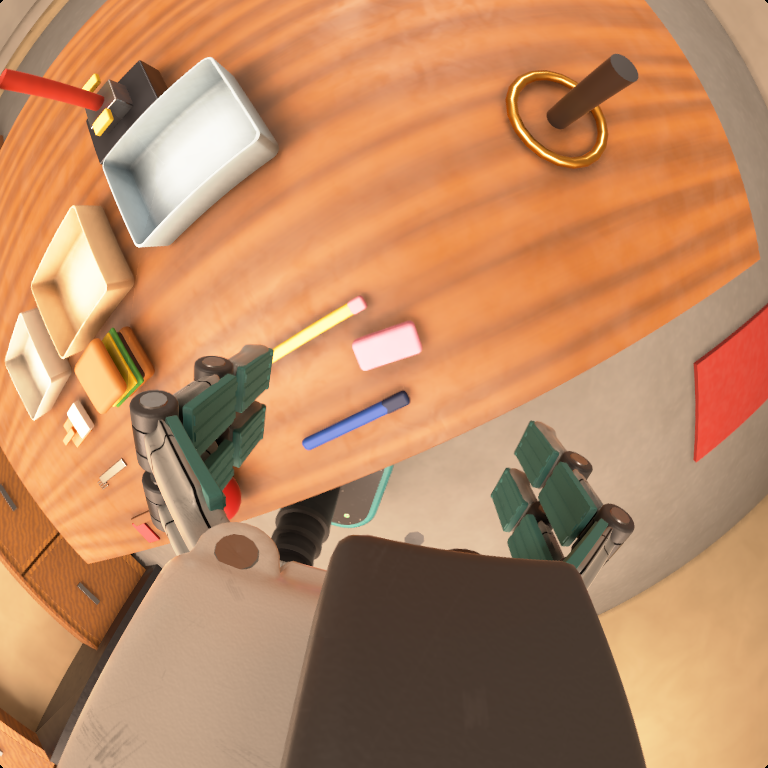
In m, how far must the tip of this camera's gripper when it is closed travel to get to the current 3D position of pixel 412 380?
0.173

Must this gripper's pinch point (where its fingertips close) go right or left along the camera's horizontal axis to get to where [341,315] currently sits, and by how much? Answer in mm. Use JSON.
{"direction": "left", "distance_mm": 42}

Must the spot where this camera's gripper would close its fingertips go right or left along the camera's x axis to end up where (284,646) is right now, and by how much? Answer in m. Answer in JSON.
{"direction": "left", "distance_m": 0.017}

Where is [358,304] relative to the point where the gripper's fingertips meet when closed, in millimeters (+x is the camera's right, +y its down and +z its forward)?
(-27, -91, 131)

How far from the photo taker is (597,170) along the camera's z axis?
22.3 cm

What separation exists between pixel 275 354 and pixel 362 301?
100mm

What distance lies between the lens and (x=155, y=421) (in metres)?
0.071

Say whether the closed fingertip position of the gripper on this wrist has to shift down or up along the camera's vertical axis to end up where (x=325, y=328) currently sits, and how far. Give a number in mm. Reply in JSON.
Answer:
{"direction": "up", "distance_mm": 72}

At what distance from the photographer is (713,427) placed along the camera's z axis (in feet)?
3.647

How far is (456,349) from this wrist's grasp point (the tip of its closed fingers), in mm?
176

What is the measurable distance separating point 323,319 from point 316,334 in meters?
0.016

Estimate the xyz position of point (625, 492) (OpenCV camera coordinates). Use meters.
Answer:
(1.265, 0.568, 1.315)

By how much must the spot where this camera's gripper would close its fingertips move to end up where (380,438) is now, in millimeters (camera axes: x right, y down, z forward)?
(-8, 36, 196)

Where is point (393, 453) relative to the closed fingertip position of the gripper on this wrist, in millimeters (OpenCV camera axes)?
(6, 54, 202)

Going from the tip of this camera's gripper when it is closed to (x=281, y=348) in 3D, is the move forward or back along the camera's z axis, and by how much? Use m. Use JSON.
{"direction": "forward", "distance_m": 0.153}

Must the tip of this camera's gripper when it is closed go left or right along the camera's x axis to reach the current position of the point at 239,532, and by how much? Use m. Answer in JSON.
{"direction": "left", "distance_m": 0.030}

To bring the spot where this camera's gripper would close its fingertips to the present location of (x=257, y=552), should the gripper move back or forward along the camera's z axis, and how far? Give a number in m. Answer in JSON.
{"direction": "back", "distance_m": 0.101}

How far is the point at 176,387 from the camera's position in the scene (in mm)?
337

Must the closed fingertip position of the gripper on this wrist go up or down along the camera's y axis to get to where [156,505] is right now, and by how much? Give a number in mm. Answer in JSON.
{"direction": "down", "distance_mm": 17}
